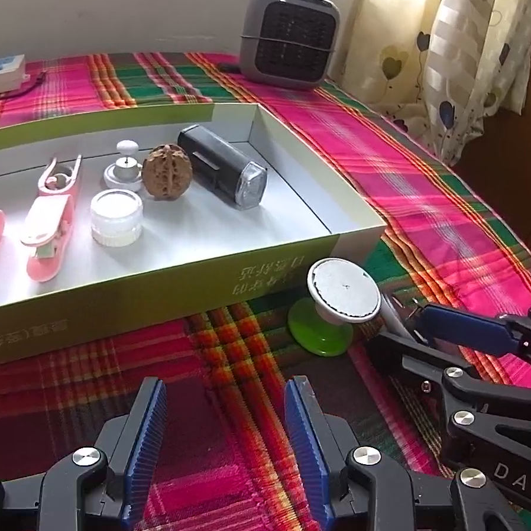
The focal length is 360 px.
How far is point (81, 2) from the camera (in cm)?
39.1
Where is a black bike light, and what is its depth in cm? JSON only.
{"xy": [239, 178], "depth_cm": 19.8}
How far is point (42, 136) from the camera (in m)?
0.196
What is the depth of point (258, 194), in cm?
21.2
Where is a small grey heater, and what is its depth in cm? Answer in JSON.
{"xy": [288, 34], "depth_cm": 34.6}
